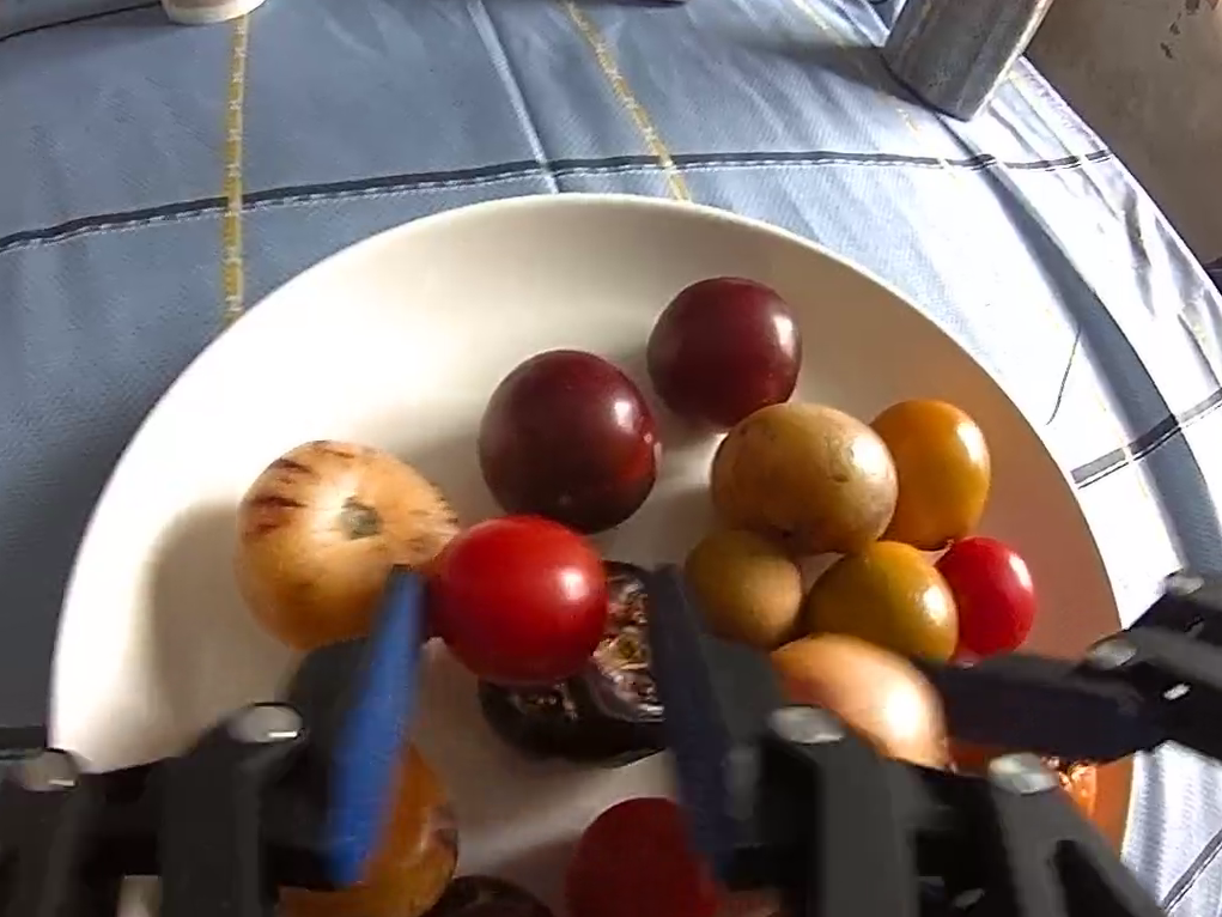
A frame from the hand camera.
Is the 0.6 inches finger gap too small to fit the red tomato located at 518,591? Reply YES or NO. -> YES
If the robot picked up the red tomato located at 518,591 and carried it to the white plate located at 393,344, would that object end up farther from the camera or closer to it than where it started? -> farther
Take the white plate located at 393,344 as the reference point: in the frame, is the red tomato located at 518,591 up or down from it? -> down
